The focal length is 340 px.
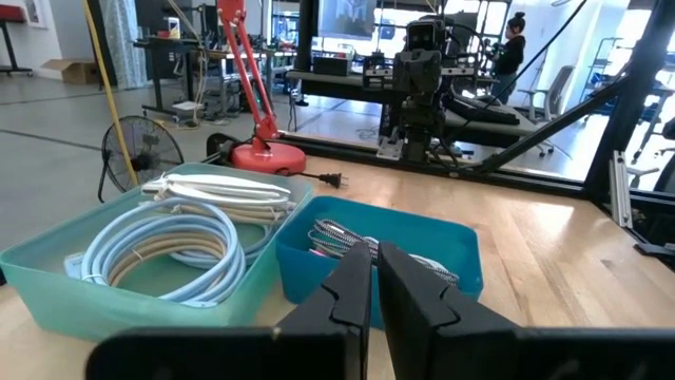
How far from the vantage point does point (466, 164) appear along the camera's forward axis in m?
0.744

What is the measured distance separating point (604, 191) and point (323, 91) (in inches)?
31.34

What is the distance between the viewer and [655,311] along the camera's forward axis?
366 millimetres

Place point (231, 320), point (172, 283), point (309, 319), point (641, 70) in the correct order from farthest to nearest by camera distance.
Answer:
1. point (641, 70)
2. point (172, 283)
3. point (231, 320)
4. point (309, 319)

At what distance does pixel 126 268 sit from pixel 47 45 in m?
5.405

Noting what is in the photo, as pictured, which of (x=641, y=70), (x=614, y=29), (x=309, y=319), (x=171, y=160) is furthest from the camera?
(x=614, y=29)

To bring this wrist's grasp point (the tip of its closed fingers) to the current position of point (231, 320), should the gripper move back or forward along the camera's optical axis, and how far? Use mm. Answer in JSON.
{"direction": "forward", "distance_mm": 143}

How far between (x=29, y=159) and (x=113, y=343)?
319.9 centimetres

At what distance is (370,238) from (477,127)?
774 mm

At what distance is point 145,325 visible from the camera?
241 millimetres

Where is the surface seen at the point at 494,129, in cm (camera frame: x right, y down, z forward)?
(45.6, -19.1, 101.0)

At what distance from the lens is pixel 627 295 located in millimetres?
390

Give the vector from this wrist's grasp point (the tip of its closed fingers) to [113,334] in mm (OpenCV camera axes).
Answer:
(-182, 87, 146)

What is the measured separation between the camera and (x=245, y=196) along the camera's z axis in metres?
0.355

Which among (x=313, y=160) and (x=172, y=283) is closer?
(x=172, y=283)

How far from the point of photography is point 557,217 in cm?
58.0

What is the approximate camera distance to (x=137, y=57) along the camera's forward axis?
12.801 feet

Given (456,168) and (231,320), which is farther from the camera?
(456,168)

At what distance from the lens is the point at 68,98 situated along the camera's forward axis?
3.984 m

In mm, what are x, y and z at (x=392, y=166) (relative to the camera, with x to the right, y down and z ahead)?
(114, -60, 742)

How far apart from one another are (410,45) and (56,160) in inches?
111.63

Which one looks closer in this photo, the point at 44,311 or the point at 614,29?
the point at 44,311

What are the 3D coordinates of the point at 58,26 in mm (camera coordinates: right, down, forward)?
(-3368, -1992, 4038)

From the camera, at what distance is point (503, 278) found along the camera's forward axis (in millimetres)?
398

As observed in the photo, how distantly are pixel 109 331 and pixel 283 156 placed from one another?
45.8 centimetres

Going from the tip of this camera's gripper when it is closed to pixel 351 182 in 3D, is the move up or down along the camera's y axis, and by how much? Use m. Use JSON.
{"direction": "up", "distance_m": 0.041}

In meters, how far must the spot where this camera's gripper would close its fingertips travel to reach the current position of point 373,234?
0.287
